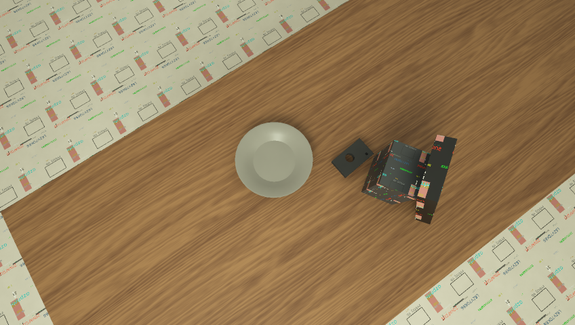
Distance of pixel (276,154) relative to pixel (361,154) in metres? Approx. 0.163 m
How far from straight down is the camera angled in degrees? Approx. 13°
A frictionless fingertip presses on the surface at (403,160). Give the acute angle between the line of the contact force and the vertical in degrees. Approx. 0°
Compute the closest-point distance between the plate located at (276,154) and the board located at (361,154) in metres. Approx. 0.038 m
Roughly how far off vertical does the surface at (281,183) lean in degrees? Approx. 62°
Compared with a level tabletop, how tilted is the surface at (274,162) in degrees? Approx. 0°
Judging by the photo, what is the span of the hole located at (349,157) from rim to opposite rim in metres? Approx. 0.018 m
